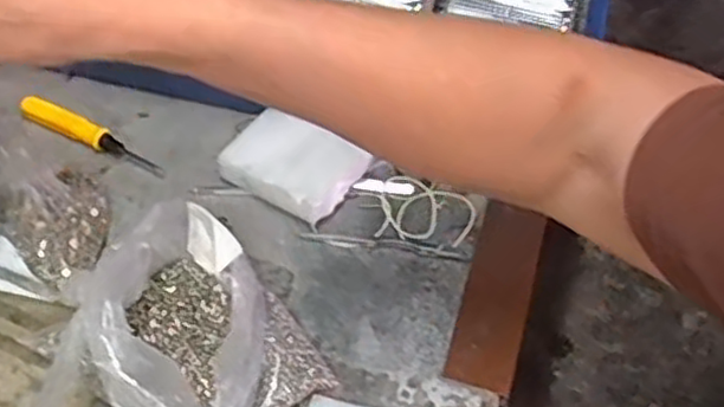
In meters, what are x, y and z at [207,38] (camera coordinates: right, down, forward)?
(-0.058, -0.062, 0.298)

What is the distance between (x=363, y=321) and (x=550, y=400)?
0.700 m

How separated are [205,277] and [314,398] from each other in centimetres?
9.9

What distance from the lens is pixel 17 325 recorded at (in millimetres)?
463

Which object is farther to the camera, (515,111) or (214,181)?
(214,181)

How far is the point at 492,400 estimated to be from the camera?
1.430 ft

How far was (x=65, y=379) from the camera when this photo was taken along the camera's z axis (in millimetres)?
443

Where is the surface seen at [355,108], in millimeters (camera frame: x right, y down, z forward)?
(-3, -38, 319)

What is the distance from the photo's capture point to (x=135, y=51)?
0.981 ft

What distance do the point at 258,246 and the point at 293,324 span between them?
68mm

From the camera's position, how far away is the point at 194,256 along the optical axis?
1.586 ft

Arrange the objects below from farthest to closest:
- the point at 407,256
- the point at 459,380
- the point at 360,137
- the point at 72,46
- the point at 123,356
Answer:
the point at 407,256 > the point at 459,380 > the point at 123,356 > the point at 360,137 > the point at 72,46

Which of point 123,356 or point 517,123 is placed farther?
point 123,356

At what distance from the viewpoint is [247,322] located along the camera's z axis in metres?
0.434

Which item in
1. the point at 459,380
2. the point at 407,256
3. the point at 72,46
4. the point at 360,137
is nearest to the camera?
the point at 72,46

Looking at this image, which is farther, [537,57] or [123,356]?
[123,356]

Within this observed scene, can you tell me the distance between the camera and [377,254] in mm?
496

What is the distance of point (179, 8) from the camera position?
0.294 metres

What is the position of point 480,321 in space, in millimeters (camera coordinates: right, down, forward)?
(70, 69, 464)

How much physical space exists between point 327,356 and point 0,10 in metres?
0.255

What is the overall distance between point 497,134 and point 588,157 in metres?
0.037

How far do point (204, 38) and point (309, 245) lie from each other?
22.1 centimetres

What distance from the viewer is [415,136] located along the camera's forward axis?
0.320 metres
